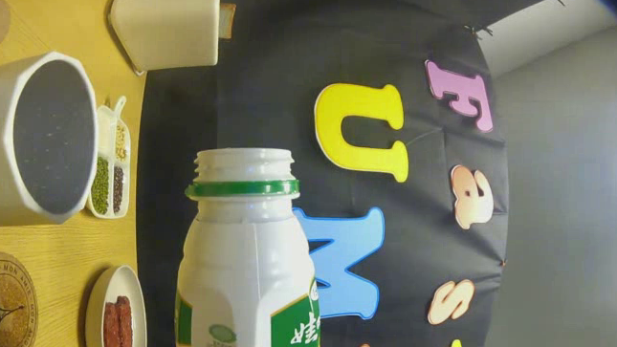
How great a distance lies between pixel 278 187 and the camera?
0.10 metres

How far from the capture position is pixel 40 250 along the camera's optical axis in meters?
0.22

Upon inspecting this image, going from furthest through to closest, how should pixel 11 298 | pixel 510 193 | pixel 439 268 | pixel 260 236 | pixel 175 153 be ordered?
pixel 510 193 > pixel 439 268 > pixel 175 153 > pixel 11 298 > pixel 260 236

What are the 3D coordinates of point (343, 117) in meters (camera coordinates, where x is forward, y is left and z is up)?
(0.962, -0.112, 0.203)

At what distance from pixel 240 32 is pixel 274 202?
1.01m

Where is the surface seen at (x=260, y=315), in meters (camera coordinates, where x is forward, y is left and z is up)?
(0.082, 0.013, -0.047)

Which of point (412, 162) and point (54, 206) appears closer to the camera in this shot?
point (54, 206)

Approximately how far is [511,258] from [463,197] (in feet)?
1.39

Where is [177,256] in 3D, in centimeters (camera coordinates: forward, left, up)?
(72.5, 33.5, -23.6)

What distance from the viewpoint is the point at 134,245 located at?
1.917 feet

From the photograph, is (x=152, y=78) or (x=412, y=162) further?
(x=412, y=162)

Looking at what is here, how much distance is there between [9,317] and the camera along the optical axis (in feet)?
0.43

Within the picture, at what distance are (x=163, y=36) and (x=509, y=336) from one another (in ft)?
5.82

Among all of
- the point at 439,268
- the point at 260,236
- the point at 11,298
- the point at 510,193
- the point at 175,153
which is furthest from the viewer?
the point at 510,193

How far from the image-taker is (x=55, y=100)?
12.4 centimetres

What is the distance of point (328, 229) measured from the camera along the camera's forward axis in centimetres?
86.4

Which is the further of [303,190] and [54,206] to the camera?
[303,190]

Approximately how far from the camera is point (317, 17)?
1026mm

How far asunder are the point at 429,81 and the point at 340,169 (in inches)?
23.93

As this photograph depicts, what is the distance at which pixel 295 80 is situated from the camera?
3.086 feet

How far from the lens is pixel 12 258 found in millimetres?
163

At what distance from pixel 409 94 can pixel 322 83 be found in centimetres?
33.5
